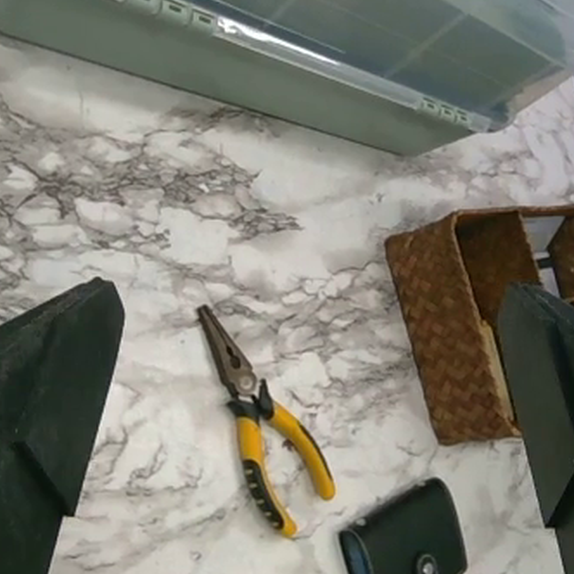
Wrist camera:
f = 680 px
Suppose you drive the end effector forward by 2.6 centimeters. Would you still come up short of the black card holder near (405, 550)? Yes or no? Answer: yes
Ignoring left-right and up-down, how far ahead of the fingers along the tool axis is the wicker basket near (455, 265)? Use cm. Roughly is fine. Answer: 24
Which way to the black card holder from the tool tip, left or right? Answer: right
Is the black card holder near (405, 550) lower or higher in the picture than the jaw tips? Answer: lower
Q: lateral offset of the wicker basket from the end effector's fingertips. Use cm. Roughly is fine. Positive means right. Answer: 10
